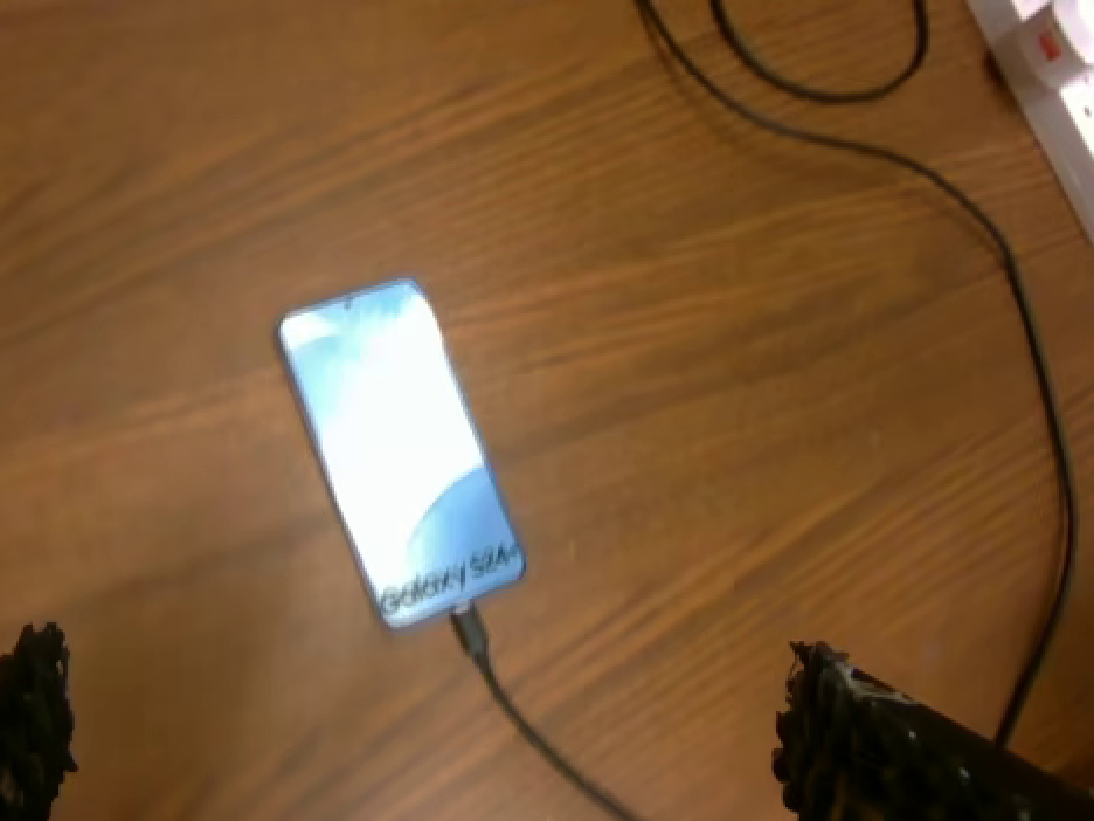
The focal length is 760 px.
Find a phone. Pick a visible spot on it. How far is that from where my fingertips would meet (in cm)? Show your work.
Where the fingertips would meet: pixel (429, 690), depth ≈ 9.5 cm
Phone: pixel (400, 457), depth ≈ 36.3 cm
Ahead = object depth − fingertip depth = 36.3 − 9.5 = 26.8 cm
Right of the fingertips ≈ -1.6 cm
Down from the fingertips ≈ -1.7 cm
Total distance = √(ahead² + right² + down²) = √(26.8² + (-1.6)² + (-1.7)²) = 26.9 cm
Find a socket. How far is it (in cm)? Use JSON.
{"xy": [1090, 97], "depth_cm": 47.8}
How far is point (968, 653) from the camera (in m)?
0.416
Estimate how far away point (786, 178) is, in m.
0.449
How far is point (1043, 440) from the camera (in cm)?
45.3
